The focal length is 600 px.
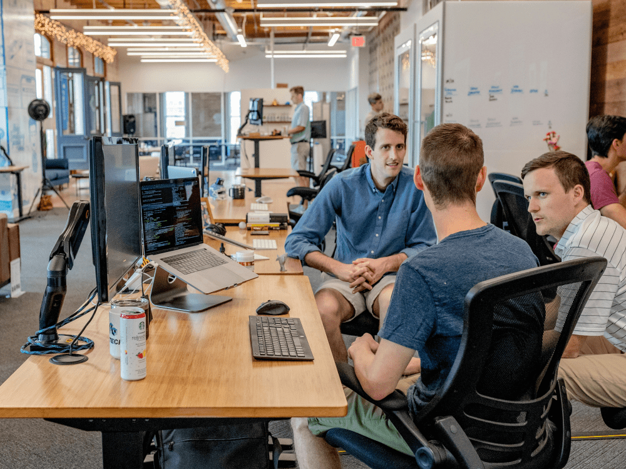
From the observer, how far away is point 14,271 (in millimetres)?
4613

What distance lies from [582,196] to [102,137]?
1.50 m

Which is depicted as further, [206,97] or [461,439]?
[206,97]

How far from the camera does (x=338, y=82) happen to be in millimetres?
17617

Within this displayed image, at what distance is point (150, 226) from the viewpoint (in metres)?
1.93

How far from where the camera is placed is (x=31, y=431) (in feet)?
8.13

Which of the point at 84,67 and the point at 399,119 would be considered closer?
the point at 399,119

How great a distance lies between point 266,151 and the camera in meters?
11.1

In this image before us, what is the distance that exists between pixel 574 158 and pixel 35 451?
2.26 m

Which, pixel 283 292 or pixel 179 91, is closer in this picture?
pixel 283 292

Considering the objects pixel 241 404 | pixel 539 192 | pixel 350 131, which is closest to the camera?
pixel 241 404

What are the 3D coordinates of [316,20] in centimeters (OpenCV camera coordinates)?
(5, -343, 966)

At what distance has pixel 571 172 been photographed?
2.00 metres

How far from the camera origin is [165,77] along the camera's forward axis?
57.3ft

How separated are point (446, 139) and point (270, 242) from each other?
5.27 ft

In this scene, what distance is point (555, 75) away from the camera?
16.3 ft

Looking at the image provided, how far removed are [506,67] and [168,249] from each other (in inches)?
154

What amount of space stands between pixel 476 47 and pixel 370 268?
129 inches

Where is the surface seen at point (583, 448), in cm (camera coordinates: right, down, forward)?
(106, 84, 240)

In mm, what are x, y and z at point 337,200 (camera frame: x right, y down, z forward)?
(111, -155, 2731)

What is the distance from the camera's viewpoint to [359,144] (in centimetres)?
840

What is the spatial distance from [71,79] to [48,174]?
3678mm

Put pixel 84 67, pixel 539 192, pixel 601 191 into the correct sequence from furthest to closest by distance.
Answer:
pixel 84 67 → pixel 601 191 → pixel 539 192
